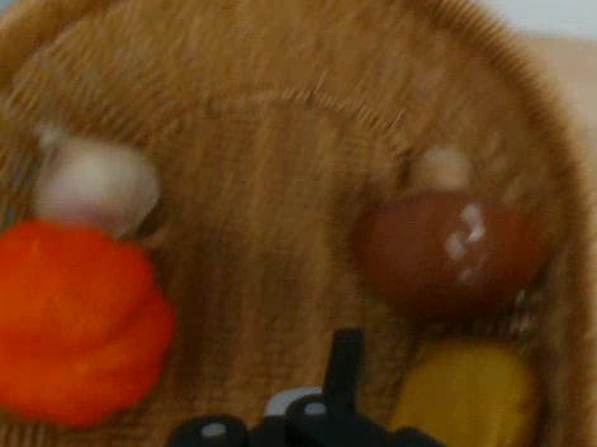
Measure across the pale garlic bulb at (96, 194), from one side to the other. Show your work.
True size ≈ 3.6 cm
Opposite edges: (90, 225), (108, 142)
Apparent size = √((108 − 90)² + (225 − 142)²) = 85 px
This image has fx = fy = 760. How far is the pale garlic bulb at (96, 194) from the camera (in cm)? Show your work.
Distance from the camera = focal length × true size ÷ apparent size = 760 × 3.6 ÷ 85 = 32.2 cm
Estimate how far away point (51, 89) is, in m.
0.32
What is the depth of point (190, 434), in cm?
12.7
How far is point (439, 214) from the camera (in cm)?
29.4
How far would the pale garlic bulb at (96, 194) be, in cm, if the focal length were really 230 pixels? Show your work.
Distance from the camera = focal length × true size ÷ apparent size = 230 × 3.6 ÷ 85 = 9.7 cm
